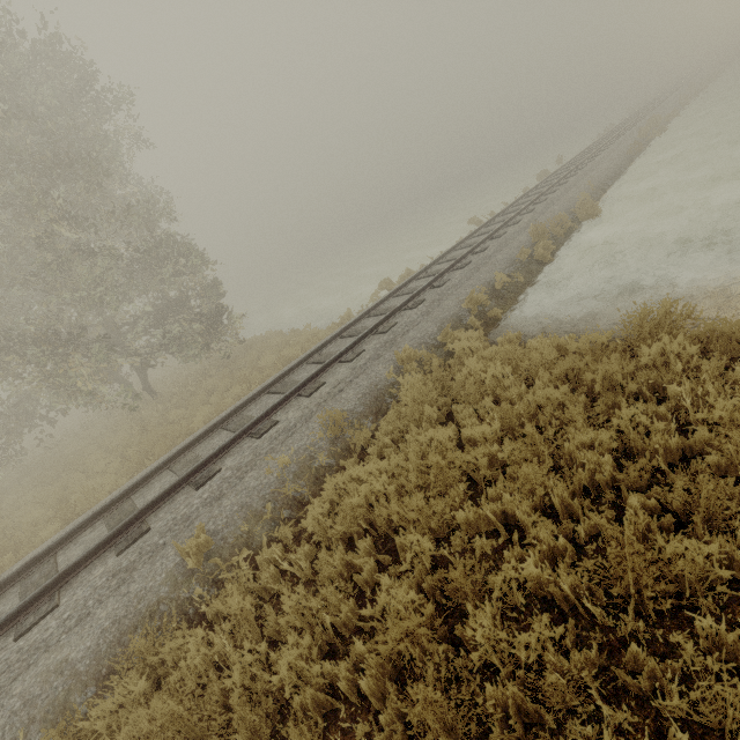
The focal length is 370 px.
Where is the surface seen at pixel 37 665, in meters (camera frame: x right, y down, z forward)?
(-4.20, 3.73, 4.67)

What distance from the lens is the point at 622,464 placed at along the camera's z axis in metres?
4.14

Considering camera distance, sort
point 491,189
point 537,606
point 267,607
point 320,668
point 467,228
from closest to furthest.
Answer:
point 537,606
point 320,668
point 267,607
point 467,228
point 491,189

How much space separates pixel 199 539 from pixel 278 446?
221cm

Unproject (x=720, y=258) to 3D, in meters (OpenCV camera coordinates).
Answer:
(6.87, -2.18, 7.24)

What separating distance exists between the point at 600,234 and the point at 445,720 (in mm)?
13769

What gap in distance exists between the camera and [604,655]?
2.81 metres

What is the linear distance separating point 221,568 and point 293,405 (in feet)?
12.4

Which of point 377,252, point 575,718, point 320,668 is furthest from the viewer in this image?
point 377,252

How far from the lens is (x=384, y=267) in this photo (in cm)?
2681

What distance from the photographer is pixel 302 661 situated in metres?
3.32

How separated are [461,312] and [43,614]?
9.40 m

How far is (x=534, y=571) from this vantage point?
10.8 feet

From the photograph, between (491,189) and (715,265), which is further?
(491,189)

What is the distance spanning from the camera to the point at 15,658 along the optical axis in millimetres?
4793

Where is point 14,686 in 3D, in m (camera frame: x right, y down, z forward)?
(-4.35, 3.87, 4.53)

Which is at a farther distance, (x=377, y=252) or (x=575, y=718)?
(x=377, y=252)

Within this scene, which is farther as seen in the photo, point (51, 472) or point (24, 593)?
point (51, 472)

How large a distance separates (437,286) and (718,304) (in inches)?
259

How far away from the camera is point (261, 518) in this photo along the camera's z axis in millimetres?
5586

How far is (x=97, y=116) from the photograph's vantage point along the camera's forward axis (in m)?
12.8
